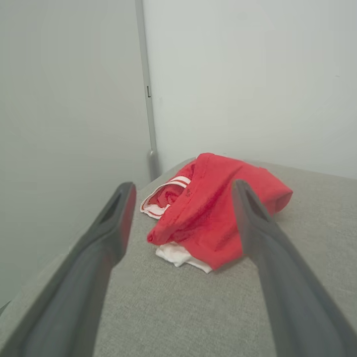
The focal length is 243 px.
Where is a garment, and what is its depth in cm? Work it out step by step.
Location: (211, 214)
Endpoints: (165, 259), (249, 164)
Size in pixels = √((249 - 165)² + (259 - 164)²) = 127 px
True size ≈ 15.7 cm
Depth = focal length · true size / size in pixels = 243 · 15.7 / 127 = 30.0 cm
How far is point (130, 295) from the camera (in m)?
0.261
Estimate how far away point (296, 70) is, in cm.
59.6
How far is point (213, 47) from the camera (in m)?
0.668
